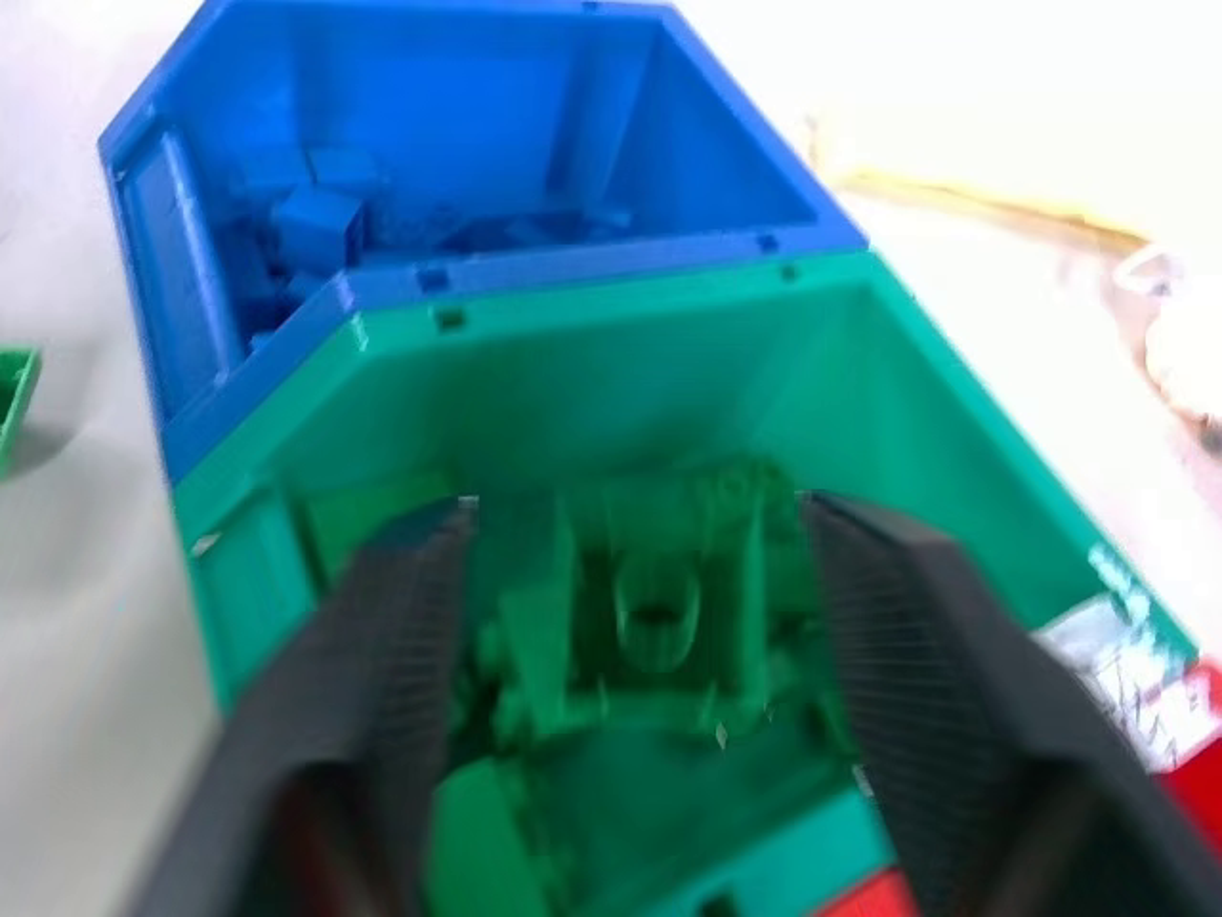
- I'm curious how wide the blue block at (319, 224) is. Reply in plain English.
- 2.4 cm wide.
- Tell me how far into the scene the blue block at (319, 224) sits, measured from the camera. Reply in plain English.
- 21.4 cm from the camera.
